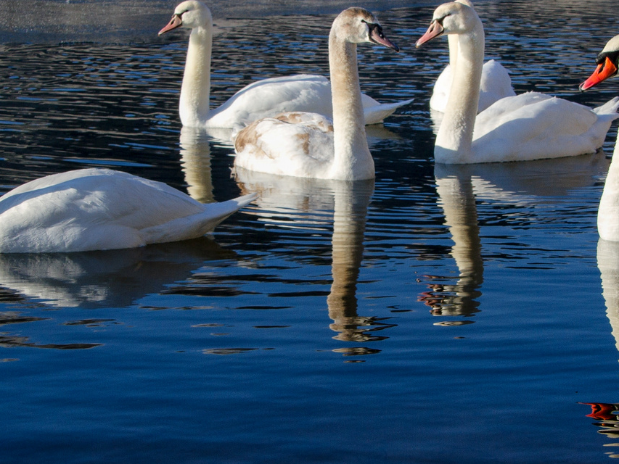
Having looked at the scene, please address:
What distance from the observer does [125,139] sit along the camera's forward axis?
1277cm

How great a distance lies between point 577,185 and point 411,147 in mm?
2253

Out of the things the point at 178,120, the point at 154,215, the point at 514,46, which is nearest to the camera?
the point at 154,215

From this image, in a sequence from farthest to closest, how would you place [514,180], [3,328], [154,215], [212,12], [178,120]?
[212,12] > [178,120] > [514,180] > [154,215] > [3,328]

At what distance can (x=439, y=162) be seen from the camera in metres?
12.0

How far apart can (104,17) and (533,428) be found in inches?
613

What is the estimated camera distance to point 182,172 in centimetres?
1186

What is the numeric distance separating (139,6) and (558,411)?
54.2 feet

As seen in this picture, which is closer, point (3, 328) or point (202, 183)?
point (3, 328)

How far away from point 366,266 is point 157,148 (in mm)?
4403

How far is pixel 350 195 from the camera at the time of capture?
1088 cm

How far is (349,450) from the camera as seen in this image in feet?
18.6

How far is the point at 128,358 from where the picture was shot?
6909mm

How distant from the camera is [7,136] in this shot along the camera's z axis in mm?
12433

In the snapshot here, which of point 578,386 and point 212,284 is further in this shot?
point 212,284

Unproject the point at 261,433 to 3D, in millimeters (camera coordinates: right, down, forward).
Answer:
(-190, 805, 5879)

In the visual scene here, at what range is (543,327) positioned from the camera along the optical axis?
7.23 metres

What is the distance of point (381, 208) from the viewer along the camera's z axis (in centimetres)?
1043

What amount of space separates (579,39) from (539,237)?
903 cm

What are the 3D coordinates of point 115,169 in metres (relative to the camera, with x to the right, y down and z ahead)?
(-1.50, -0.49, 11.49)

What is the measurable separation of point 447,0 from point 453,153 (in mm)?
10703

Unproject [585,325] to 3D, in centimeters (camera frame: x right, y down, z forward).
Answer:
(137, 47, 724)
